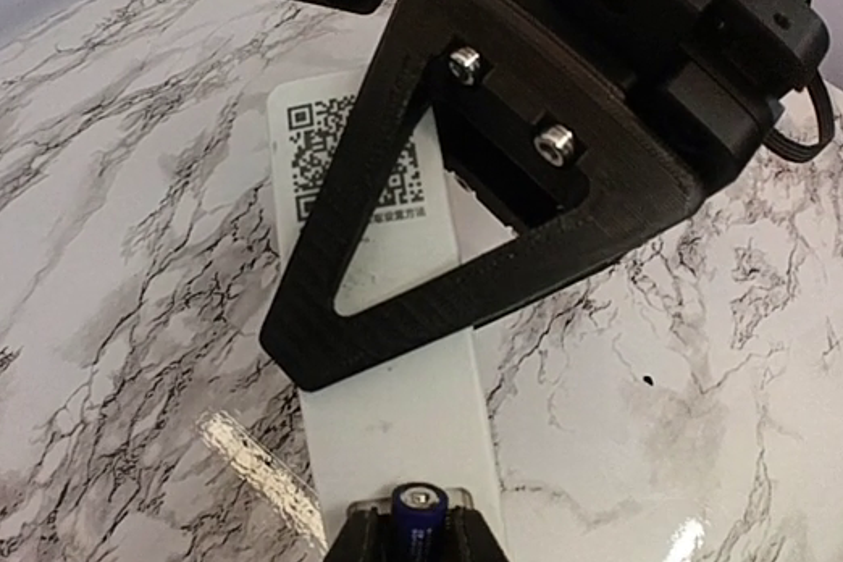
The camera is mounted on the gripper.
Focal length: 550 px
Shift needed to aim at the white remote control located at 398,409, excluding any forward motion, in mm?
Correction is 3 mm to the left and 20 mm up.
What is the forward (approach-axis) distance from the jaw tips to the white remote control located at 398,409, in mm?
It's 14 mm.
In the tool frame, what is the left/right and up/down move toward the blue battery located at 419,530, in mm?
Move the gripper 0 mm to the right and 9 mm up.
